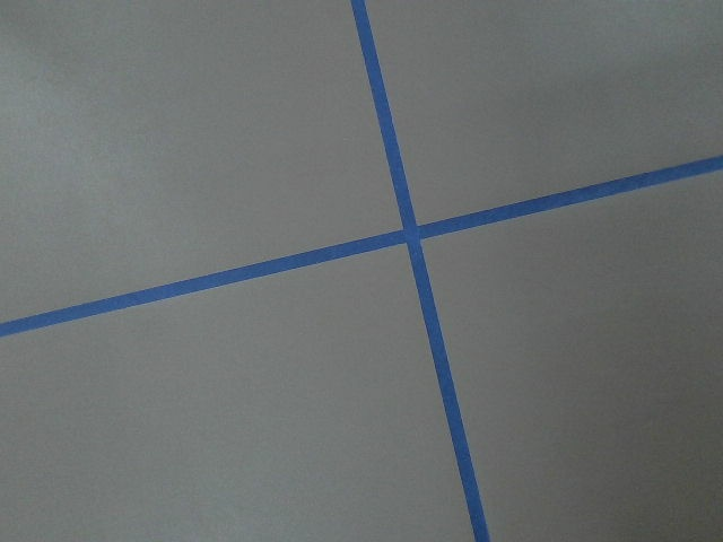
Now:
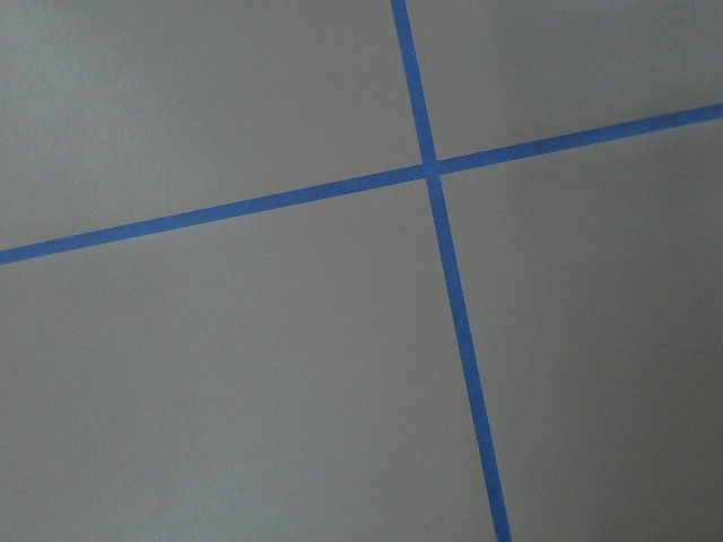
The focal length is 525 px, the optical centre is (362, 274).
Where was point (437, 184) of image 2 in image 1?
[418, 248]
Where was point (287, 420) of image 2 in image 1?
[282, 479]
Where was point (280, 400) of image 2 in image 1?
[275, 459]
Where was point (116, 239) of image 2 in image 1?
[115, 309]
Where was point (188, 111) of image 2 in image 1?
[180, 185]
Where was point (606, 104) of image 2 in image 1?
[575, 168]
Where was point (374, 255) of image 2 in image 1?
[361, 317]
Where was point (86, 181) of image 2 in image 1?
[85, 254]
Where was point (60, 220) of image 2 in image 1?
[61, 292]
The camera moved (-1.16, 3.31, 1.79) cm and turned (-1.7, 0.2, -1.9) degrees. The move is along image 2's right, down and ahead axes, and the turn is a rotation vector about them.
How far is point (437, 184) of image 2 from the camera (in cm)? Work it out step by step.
Match in image 1: (418, 248)
Lens distortion: small
With the camera's turn undone = (418, 248) rotated by (1.7, -0.2, 1.9) degrees = (417, 234)
Shift in y = 234 − 184 = 50 px
Pixels from centre = 234 − 274 = -40 px
Depth = (focal length × move down − pixels from centre × move ahead) / shift = (525 × 3.31 − (-40) × 1.79) / 50 = (1737.75 − (-71.6)) / 50 = 1809.35 / 50 = 36.2 cm
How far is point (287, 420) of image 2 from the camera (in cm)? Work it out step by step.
Match in image 1: (282, 479)
Lens distortion: small
With the camera's turn undone = (282, 479) rotated by (1.7, -0.2, 1.9) degrees = (275, 459)
Shift in y = 459 − 420 = 39 px
Pixels from centre = 459 − 274 = 185 px
Depth = (focal length × move down − pixels from centre × move ahead) / shift = (525 × 3.31 − 185 × 1.79) / 39 = (1737.75 − 331.15) / 39 = 1406.6 / 39 = 36.1 cm
